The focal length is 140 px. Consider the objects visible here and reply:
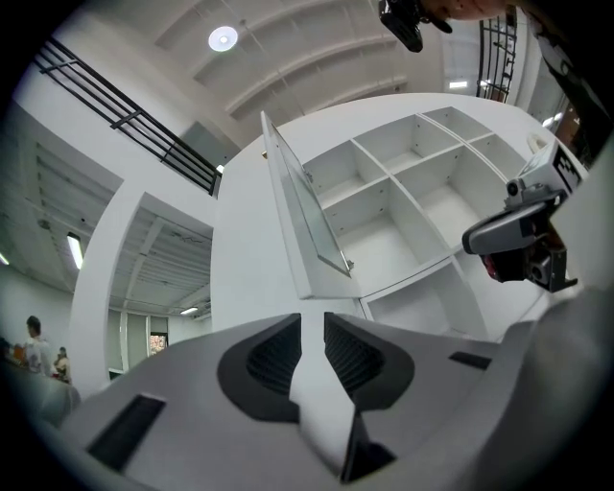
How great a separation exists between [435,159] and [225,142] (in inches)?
137.93

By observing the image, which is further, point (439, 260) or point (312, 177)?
point (312, 177)

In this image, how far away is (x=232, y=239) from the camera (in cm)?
110.8

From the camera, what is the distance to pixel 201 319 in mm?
4020

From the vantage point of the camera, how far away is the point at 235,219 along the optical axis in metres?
1.196

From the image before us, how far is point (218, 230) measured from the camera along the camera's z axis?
1278 millimetres

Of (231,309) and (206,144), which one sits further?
(206,144)

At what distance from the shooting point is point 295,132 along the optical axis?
52.83 inches

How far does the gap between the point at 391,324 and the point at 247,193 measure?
1450 mm

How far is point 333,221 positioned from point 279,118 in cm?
417.3

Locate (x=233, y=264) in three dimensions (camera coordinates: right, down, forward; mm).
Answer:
(-566, 153, 998)

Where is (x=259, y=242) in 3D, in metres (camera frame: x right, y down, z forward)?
(-0.340, -0.011, 0.948)

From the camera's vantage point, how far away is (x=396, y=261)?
1.835 feet

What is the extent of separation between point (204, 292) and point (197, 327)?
8.178 feet

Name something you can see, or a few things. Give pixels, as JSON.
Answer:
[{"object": "door", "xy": [298, 231]}]

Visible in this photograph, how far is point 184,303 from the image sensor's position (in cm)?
312.8

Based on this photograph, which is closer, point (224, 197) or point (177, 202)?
point (177, 202)

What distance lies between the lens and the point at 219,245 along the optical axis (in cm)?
117.7
